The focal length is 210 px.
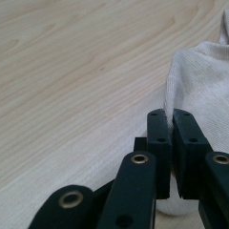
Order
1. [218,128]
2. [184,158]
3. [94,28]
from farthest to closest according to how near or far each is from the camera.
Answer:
[94,28] → [218,128] → [184,158]

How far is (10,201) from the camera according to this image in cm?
16.1

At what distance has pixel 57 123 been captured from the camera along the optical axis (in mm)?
196

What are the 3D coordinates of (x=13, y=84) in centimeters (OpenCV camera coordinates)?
(-10.2, -3.1, 23.2)

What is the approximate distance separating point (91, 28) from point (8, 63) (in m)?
0.109

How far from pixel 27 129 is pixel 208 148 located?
0.548 ft

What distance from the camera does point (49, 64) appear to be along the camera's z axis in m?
0.245

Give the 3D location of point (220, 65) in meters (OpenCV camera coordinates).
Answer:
(0.078, -0.036, 0.141)

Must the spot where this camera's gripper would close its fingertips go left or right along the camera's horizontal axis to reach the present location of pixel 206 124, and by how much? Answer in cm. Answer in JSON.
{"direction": "right", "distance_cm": 2.3}

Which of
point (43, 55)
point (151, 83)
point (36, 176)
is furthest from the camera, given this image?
point (43, 55)

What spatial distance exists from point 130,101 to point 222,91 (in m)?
0.093

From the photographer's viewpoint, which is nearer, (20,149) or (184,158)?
(184,158)

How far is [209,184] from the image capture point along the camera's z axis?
0.062 metres

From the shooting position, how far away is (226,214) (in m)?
0.050

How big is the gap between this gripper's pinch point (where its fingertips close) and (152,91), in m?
0.101

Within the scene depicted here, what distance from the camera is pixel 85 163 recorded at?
0.560ft

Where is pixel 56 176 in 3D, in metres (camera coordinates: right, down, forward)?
(-0.043, 0.047, 0.168)

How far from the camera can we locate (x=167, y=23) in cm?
27.3

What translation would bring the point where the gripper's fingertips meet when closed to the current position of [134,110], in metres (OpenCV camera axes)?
(-0.009, -0.012, 0.085)

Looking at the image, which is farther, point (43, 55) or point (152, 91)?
point (43, 55)

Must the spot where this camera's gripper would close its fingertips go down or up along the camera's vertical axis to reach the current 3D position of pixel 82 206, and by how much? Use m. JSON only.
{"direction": "down", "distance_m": 0.017}

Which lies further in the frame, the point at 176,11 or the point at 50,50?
the point at 176,11

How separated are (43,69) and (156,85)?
0.126 metres

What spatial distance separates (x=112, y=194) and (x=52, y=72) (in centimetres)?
20.4

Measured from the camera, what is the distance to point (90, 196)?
60mm

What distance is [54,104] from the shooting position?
21.0 centimetres

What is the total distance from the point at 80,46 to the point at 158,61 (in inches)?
3.83
